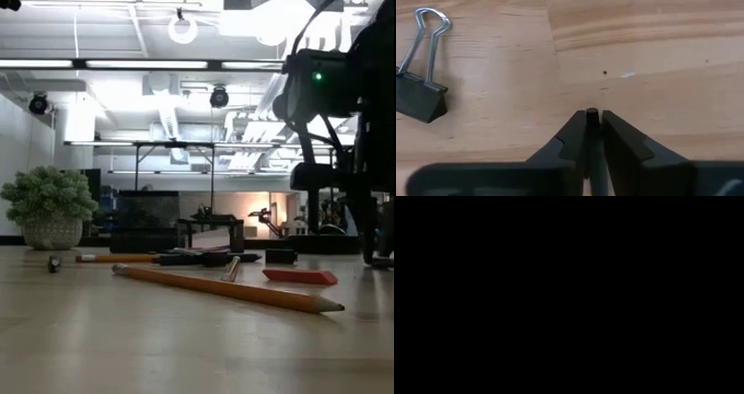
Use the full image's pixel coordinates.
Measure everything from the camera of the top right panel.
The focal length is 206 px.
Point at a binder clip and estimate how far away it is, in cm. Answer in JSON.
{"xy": [411, 88], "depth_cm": 10.4}
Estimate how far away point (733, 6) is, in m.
0.091
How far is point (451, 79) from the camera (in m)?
0.111
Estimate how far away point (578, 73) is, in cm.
10.5
